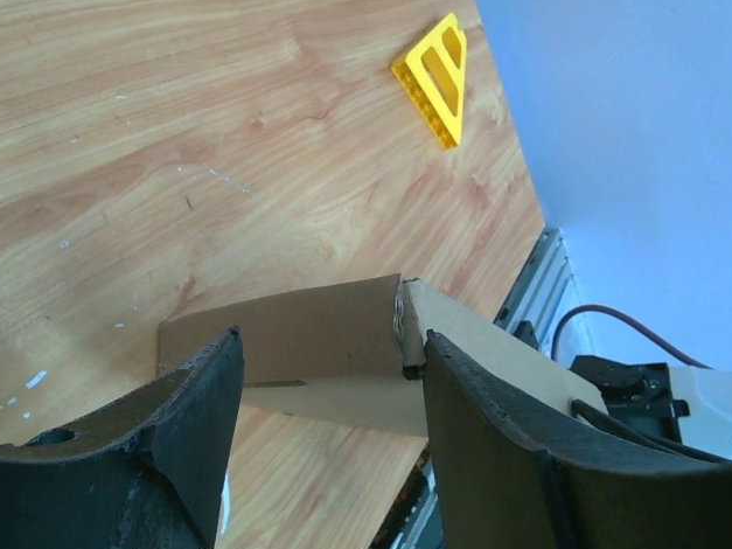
Tell me the distance from the viewpoint to the point at (674, 70). In millimetres, please.
573 millimetres.
Can you tell how far the point at (381, 85) is from the camera (millimetres)?
400 millimetres or so.
Tell me how far into the scene the point at (467, 145) sits, measured from the camera. In millimetres, please.
It's 515 millimetres away.
the point at (474, 165) further than 900 millimetres from cam
Nope.
The point at (192, 80) — depth (millimetres)?
The camera is 257 millimetres from the point at (192, 80).
Depth reading at the point at (666, 492) (millimetres)?
Maybe 46 millimetres.
What is the distance between the point at (674, 70) and the point at (72, 29), measured point to point (millimetres)?
Straight line: 601 millimetres.
